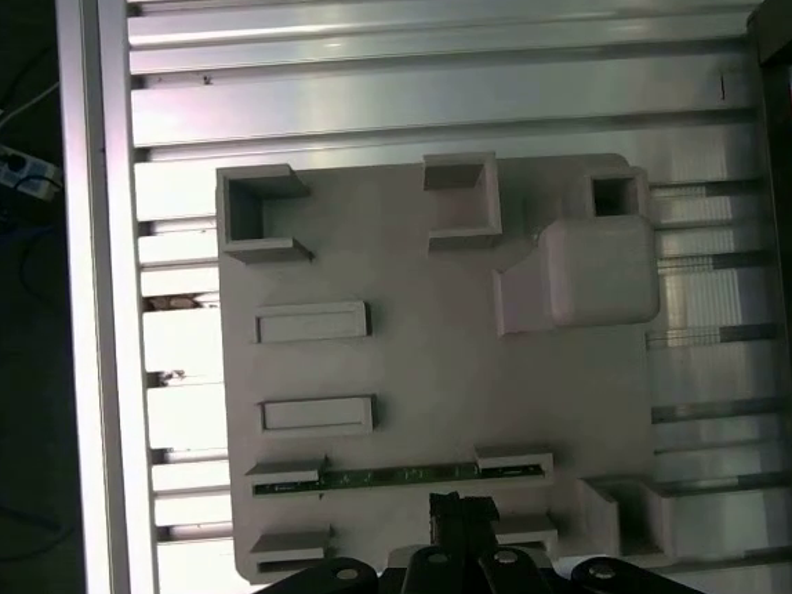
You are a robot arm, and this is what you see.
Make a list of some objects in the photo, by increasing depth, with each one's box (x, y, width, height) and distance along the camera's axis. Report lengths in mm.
1. green memory module: [254, 463, 290, 33]; 260 mm
2. gray plastic board: [219, 156, 432, 426]; 279 mm

